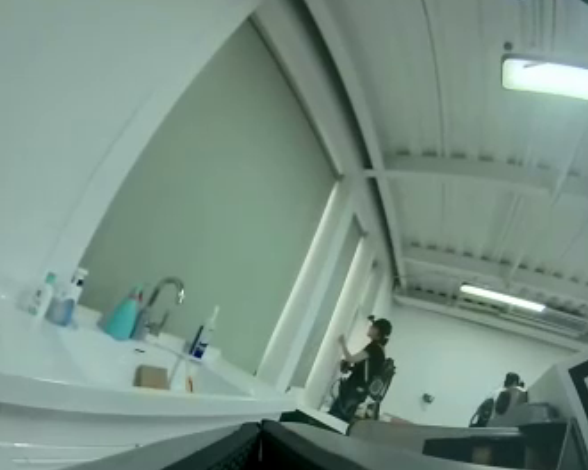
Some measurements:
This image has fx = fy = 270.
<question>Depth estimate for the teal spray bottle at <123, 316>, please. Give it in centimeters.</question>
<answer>70.5 centimeters</answer>
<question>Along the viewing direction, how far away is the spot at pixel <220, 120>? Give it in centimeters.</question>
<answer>135.0 centimeters</answer>
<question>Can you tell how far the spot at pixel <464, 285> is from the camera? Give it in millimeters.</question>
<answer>3706 millimeters</answer>
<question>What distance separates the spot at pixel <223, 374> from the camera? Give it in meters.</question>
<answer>0.927 meters</answer>
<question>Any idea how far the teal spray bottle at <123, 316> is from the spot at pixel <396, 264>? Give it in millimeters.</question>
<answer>4139 millimeters</answer>
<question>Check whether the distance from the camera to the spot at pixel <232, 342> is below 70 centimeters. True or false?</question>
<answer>false</answer>
